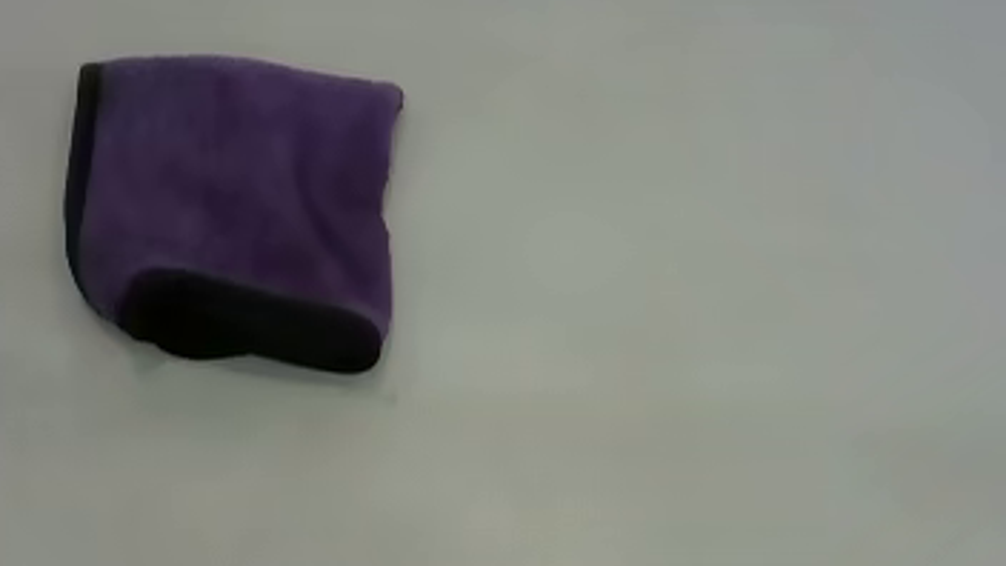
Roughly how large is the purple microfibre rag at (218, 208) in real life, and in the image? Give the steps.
Actual span ≈ 10.8 cm
Edge pixels: (65, 194), (384, 224)
Span in pixels = sqrt((384 - 65)^2 + (224 - 194)^2) = 320 px
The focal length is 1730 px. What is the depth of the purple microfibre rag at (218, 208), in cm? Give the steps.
Depth = focal length * actual span / span in pixels = 1730 * 10.8 / 320 = 58.4 cm
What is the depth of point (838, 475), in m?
0.540
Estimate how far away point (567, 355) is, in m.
0.564
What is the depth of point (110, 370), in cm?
56.0
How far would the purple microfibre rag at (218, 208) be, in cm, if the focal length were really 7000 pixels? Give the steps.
Depth = focal length * actual span / span in pixels = 7000 * 10.8 / 320 = 236.2 cm
